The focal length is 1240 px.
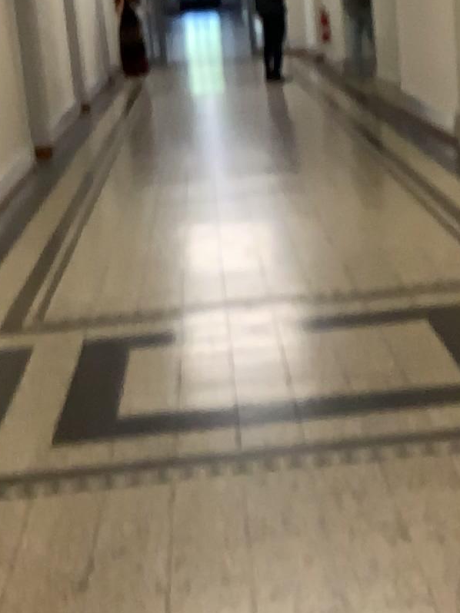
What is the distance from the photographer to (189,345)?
485cm

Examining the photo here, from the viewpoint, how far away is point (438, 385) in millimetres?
4306

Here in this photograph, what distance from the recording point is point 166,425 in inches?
163

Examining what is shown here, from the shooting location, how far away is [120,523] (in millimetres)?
3480

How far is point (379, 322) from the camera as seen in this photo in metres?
4.96

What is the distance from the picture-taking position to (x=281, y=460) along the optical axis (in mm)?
3794

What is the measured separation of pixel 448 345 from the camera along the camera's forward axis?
469 cm
